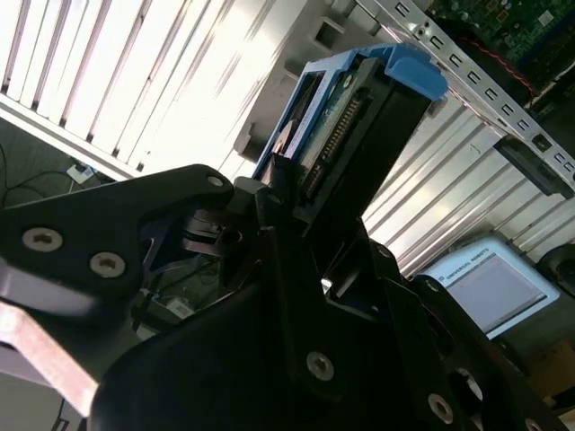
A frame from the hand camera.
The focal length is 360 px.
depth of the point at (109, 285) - 7 cm.
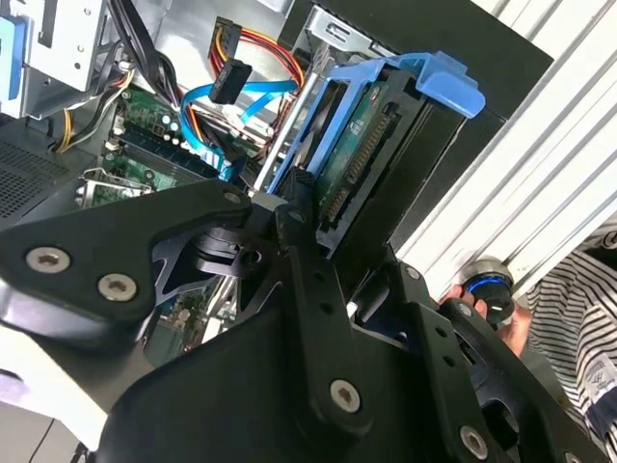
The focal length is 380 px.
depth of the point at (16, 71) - 21 cm.
